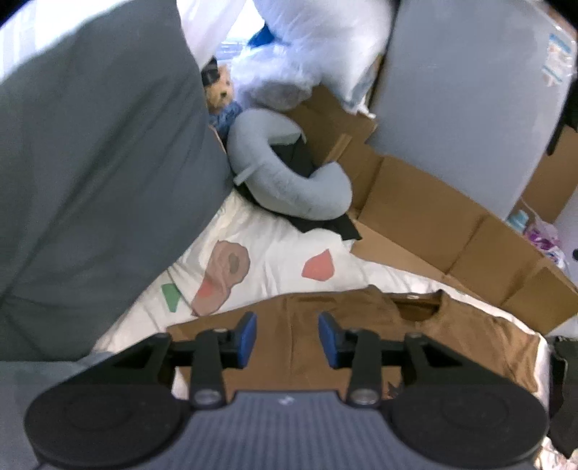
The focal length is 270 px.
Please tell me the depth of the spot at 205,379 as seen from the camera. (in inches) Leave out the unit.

2.5

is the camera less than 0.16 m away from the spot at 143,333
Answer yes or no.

no

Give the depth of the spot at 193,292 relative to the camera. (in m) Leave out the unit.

0.435

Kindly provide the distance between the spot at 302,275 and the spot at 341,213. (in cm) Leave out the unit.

17.3

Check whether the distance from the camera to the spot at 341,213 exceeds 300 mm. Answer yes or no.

yes

